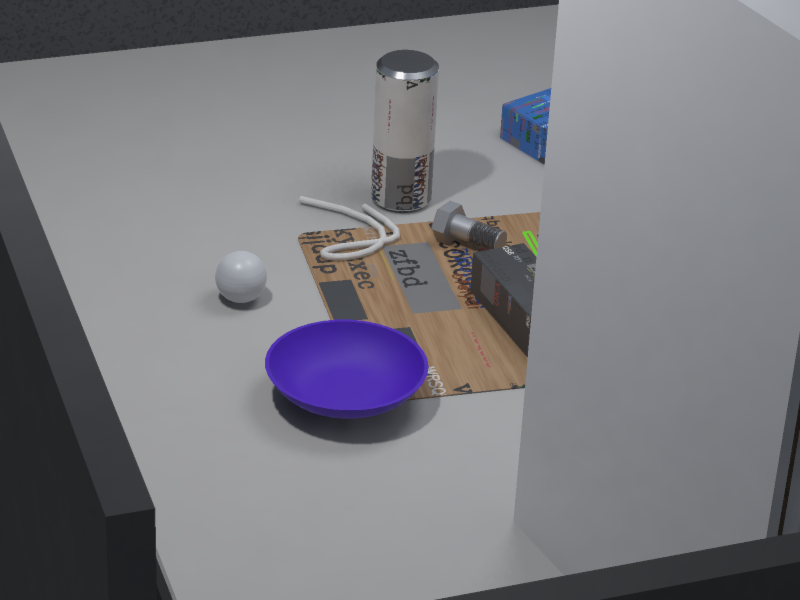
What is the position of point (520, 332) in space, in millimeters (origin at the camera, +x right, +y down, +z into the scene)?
(94, 25, 1763)

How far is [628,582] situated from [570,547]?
0.509m

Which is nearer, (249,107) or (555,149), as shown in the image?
(555,149)

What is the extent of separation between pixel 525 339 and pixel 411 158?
23.7 cm

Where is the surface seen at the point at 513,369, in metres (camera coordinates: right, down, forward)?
(0.088, 0.054, 1.746)

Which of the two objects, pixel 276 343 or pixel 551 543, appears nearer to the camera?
pixel 551 543

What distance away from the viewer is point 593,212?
139.4 centimetres

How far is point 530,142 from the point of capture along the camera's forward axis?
80.20 inches

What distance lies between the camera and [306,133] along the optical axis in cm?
206.5

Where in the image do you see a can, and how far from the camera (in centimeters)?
(404, 130), 190.1 centimeters

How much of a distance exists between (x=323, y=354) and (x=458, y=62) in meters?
0.555

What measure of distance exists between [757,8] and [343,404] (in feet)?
1.923

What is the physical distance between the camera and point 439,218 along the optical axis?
1890 millimetres

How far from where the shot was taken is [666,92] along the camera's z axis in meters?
1.293

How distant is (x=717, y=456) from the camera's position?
4.372 feet

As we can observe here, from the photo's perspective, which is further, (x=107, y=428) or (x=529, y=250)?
(x=529, y=250)

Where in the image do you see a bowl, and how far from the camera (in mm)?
(346, 368), 1730 mm

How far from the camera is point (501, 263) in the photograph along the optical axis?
1.807 meters

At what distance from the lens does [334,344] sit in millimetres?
1741
